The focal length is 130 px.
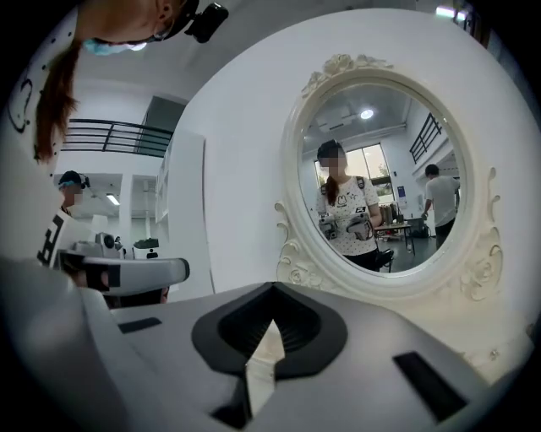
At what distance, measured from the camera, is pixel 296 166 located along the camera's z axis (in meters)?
0.35

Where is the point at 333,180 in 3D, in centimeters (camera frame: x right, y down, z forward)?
(16.2, -10.3, 31.5)

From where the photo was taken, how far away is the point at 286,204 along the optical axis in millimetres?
365

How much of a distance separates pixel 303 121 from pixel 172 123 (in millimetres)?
4271

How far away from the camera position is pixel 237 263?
629 millimetres

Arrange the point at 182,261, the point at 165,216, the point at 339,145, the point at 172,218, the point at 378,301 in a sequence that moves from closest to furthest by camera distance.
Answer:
1. the point at 182,261
2. the point at 378,301
3. the point at 339,145
4. the point at 172,218
5. the point at 165,216

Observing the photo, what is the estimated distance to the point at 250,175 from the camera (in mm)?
539

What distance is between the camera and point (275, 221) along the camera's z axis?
0.46m

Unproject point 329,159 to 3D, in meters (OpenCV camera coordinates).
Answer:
(0.155, -0.163, 0.317)

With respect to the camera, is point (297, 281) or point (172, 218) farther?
point (172, 218)

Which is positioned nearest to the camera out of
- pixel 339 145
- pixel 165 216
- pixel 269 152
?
pixel 339 145

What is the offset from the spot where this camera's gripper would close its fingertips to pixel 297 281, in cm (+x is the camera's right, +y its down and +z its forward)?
(7.8, 12.5, 23.1)

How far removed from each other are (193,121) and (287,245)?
1.84 metres

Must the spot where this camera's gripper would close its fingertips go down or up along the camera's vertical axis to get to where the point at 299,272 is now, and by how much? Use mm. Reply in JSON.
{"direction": "down", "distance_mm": 97}

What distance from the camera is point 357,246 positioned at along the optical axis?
28.0cm

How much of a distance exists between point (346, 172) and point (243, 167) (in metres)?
0.45

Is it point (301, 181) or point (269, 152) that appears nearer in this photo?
point (301, 181)

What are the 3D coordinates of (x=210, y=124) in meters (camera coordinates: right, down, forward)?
(-0.507, -0.775, 0.848)

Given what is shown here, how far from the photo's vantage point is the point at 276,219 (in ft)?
1.50

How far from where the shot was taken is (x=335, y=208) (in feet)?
1.03

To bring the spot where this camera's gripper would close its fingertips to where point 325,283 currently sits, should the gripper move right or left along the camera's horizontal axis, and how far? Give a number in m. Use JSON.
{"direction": "right", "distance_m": 0.150}

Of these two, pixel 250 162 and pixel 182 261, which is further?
pixel 250 162

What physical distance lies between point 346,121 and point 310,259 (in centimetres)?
40.1

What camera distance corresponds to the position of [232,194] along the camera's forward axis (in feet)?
2.06

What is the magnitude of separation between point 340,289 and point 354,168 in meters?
0.32

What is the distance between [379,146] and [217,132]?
928mm

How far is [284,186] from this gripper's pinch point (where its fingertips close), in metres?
0.30
